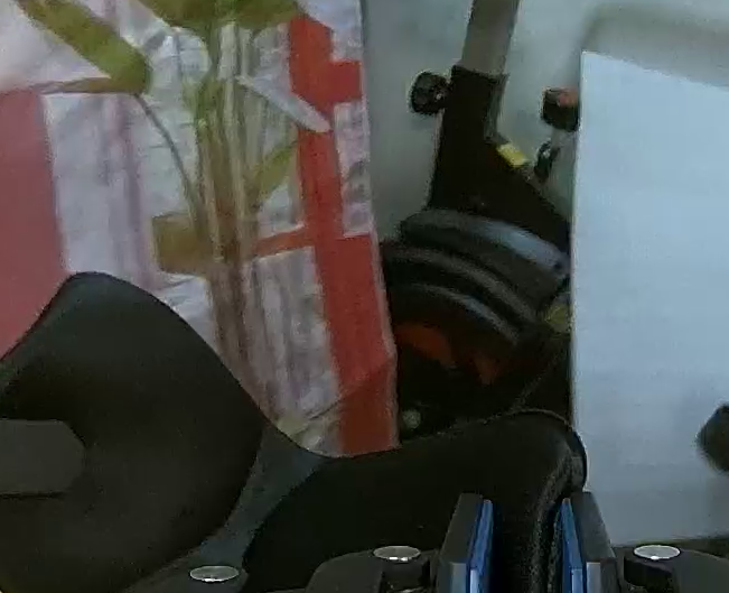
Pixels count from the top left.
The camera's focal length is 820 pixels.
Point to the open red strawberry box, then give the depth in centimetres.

This photo doesn't show any open red strawberry box.

Point to a black exercise bike, then give the depth in centimetres.

(521, 231), 99.5 cm

